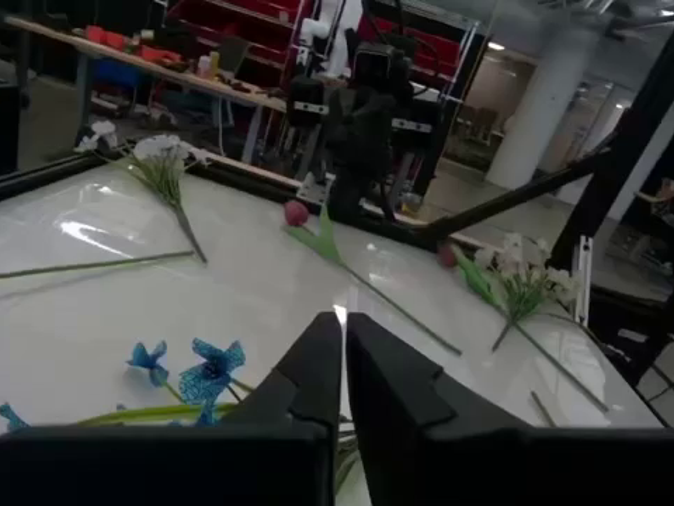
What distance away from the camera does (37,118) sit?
3288mm

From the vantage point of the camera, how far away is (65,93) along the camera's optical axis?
4.19 meters

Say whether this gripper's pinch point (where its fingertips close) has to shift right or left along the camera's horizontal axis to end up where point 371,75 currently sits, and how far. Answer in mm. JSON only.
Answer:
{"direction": "right", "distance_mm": 39}

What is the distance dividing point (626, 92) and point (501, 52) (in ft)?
3.89

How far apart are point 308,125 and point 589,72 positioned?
186.78 inches

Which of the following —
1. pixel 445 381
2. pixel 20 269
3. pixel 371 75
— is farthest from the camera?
pixel 371 75

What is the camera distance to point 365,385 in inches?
3.40

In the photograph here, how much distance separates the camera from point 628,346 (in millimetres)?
798

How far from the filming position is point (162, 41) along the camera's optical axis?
9.676ft

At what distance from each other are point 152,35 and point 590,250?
3.05 meters

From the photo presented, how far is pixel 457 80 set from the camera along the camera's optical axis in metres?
4.20

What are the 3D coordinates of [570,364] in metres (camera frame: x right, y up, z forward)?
(0.269, -0.129, 0.542)

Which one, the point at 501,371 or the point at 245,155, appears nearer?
the point at 501,371

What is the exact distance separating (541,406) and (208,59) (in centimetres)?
285.9

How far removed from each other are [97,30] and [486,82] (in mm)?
3481

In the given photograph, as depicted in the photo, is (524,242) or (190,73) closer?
(524,242)

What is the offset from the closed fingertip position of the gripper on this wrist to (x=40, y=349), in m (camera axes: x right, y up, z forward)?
(-0.208, -0.046, 0.188)

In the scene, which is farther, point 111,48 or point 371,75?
point 111,48

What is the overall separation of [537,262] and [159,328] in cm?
61.3

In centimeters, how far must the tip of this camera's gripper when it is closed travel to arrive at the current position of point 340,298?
39.8

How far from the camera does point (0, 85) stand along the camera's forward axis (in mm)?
2062

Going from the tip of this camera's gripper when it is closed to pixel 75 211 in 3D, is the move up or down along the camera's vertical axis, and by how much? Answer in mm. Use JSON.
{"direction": "up", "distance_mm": 67}

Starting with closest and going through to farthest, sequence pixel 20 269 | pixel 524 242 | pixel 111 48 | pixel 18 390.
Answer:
pixel 18 390
pixel 20 269
pixel 524 242
pixel 111 48

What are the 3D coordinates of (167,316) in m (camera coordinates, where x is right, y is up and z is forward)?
(-0.144, -0.054, 0.376)

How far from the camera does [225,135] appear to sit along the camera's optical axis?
3248 millimetres

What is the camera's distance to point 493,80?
4553 millimetres

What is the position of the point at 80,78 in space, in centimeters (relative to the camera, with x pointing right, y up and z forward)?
(-170.7, 116.6, 290.1)
